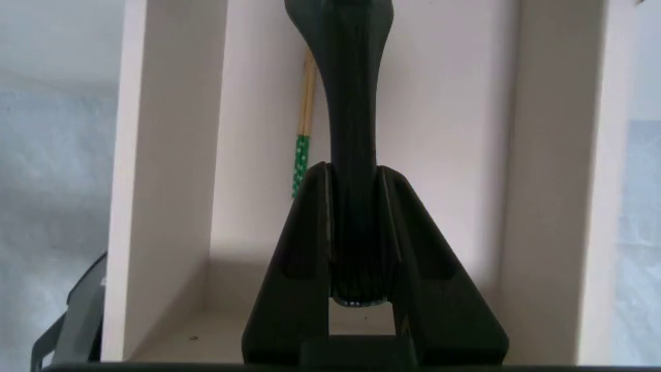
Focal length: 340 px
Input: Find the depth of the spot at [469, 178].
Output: Around 34.4 centimeters.
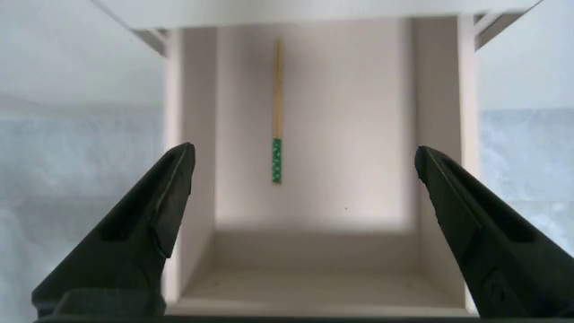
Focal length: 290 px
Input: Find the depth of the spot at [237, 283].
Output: Around 38.6 centimeters.
